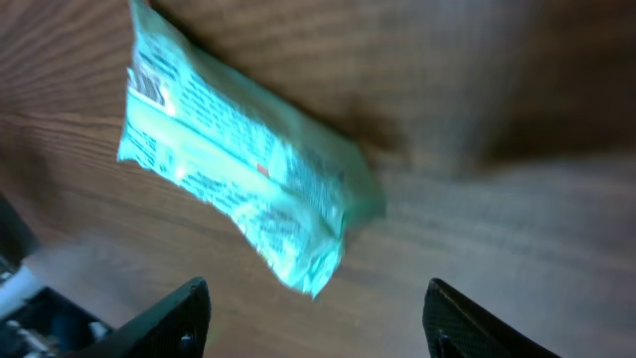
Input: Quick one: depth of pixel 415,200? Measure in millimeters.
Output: 122 millimeters, roughly.
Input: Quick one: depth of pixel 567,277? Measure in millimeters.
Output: 108 millimeters, roughly.
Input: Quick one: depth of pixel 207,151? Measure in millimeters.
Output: 121 millimeters, roughly.
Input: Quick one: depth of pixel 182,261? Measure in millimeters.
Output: 262 millimeters, roughly.
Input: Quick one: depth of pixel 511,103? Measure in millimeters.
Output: 90 millimeters, roughly.
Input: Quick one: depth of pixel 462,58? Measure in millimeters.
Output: 90 millimeters, roughly.
